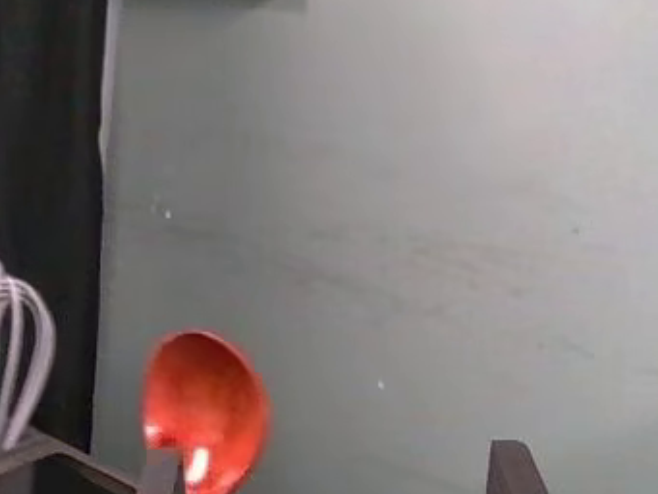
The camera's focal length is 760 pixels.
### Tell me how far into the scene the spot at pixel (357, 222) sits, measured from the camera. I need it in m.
Approx. 0.862 m

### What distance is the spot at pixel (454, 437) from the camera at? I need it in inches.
Approx. 33.6 in

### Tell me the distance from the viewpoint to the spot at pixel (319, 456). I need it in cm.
Approx. 93.7 cm

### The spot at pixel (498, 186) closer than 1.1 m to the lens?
Yes

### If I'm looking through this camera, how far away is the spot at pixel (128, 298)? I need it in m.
Approx. 1.034 m

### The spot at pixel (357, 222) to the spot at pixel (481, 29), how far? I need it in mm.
Approx. 248 mm

